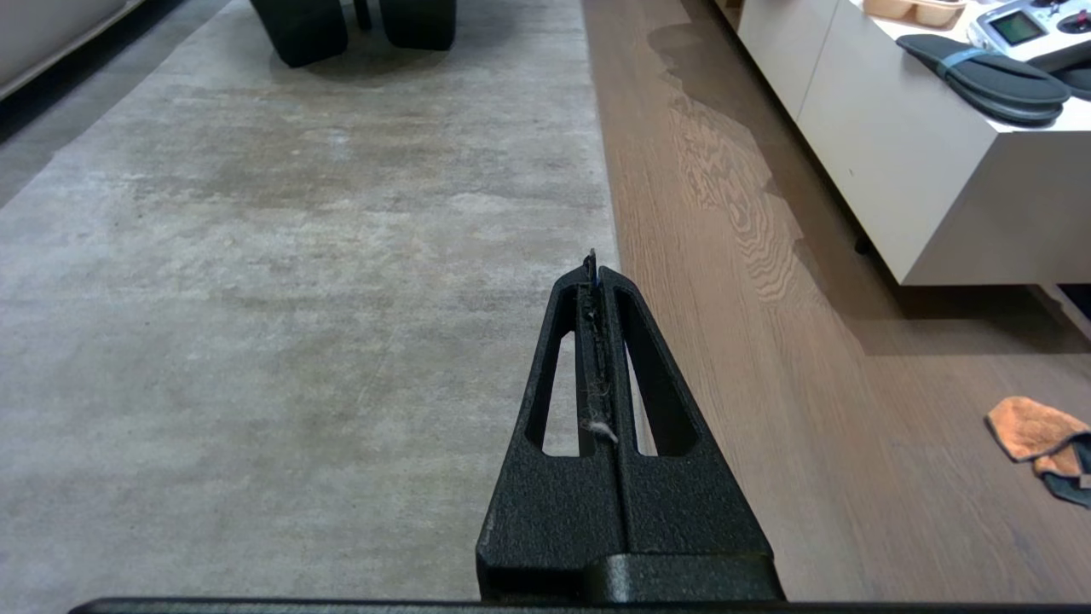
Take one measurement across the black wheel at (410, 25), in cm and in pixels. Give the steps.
Real span ≈ 24.1 cm
Edges: (383, 25), (454, 25)
Apparent span = 454 - 383 = 71 px
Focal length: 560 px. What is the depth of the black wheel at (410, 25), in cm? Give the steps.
Distance = focal length × real span / apparent span = 560 × 24.1 / 71 = 190.1 cm
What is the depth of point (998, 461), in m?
0.849
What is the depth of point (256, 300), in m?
1.072
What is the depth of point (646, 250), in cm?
118.6
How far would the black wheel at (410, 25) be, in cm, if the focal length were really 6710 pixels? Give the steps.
Distance = focal length × real span / apparent span = 6710 × 24.1 / 71 = 2277.6 cm
